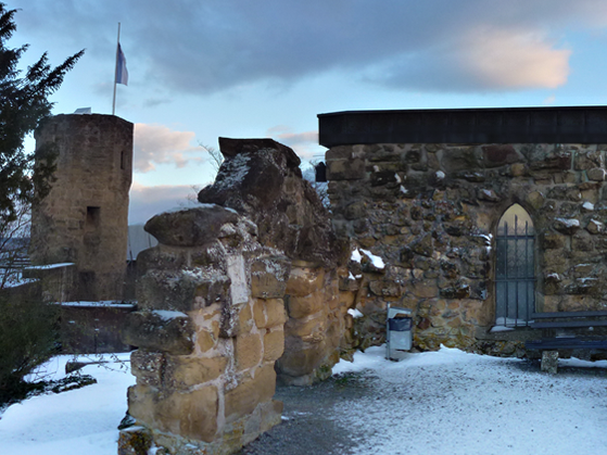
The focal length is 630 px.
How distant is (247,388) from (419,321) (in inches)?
154

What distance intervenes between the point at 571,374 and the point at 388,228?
290cm

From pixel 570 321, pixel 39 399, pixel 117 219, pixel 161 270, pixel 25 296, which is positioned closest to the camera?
pixel 161 270

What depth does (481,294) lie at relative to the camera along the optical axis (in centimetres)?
775

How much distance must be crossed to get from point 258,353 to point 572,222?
454cm

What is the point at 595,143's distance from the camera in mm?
7385

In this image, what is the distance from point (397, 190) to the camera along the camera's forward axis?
26.6 ft

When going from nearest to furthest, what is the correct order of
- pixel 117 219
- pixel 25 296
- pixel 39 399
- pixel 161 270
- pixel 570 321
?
pixel 161 270, pixel 39 399, pixel 570 321, pixel 25 296, pixel 117 219

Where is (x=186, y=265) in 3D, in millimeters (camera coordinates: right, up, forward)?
(-726, -241, 4174)

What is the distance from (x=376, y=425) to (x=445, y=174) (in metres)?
3.90

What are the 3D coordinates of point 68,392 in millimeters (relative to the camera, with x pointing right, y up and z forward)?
(-2097, -1505, 6159)

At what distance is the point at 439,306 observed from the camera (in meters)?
7.94

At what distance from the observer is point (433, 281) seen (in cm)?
795

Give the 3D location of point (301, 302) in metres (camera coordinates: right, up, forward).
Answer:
(0.00, -0.74, 6.32)

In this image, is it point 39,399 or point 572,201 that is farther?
point 572,201

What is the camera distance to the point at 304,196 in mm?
6308

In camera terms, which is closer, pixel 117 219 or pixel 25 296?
pixel 25 296

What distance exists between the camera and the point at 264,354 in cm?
489

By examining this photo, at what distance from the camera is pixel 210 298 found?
419cm

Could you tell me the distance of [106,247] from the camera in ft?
55.4

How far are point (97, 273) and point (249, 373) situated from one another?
12951mm

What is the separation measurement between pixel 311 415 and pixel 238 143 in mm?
2368

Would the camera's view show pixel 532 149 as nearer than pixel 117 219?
Yes
